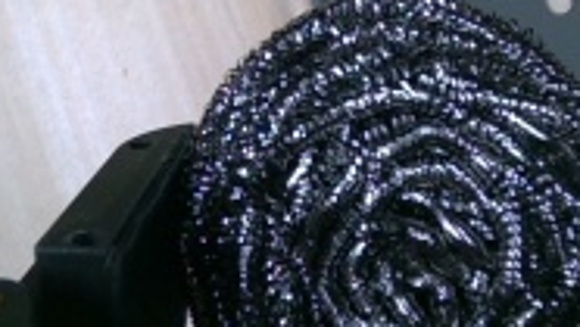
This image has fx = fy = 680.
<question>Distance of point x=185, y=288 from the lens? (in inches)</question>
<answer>3.4 in</answer>
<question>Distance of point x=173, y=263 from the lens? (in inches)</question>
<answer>3.3 in</answer>
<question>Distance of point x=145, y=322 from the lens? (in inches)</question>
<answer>3.0 in</answer>
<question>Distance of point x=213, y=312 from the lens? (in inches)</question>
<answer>3.1 in</answer>
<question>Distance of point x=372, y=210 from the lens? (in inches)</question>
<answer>2.9 in</answer>
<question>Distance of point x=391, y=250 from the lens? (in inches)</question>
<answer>2.9 in</answer>
